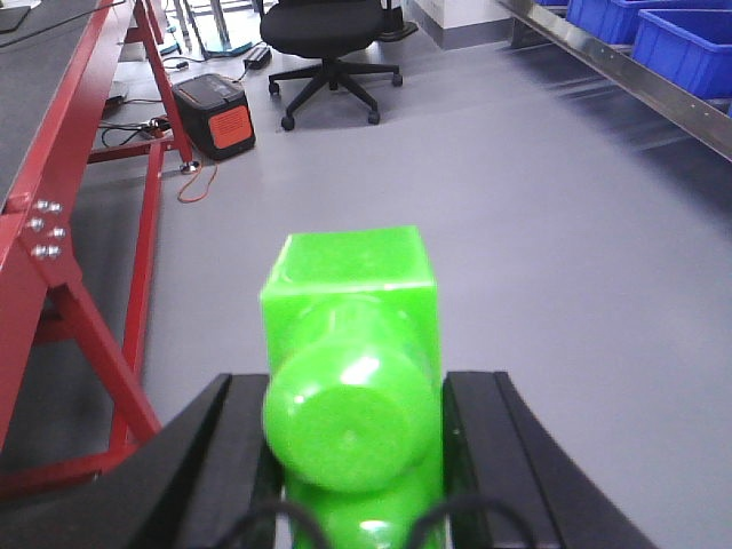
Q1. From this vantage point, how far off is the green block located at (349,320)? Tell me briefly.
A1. 0.10 m.

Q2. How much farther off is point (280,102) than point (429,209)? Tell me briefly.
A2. Around 0.72 m deeper.

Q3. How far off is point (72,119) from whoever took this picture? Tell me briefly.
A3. 1.03 m, roughly.

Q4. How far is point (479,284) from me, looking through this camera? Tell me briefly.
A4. Roughly 1.67 m from the viewpoint.

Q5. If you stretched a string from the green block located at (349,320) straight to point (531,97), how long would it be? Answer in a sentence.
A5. I get 2.60 m.

